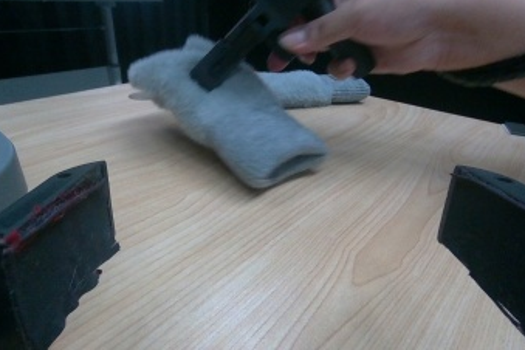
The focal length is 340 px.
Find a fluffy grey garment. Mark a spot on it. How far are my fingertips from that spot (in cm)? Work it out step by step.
Where the fingertips would meet: at (273, 186), depth ≈ 11.4 cm
Fluffy grey garment: at (234, 118), depth ≈ 26.3 cm
Ahead = object depth − fingertip depth = 26.3 − 11.4 = 14.9 cm
Right of the fingertips ≈ -1.8 cm
Down from the fingertips ≈ -4.3 cm
Straight-line distance = √(ahead² + right² + down²) = √(14.9² + (-1.8)² + (-4.3)²) = 15.6 cm
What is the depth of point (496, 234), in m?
0.075
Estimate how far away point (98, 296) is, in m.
0.165
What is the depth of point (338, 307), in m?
0.162
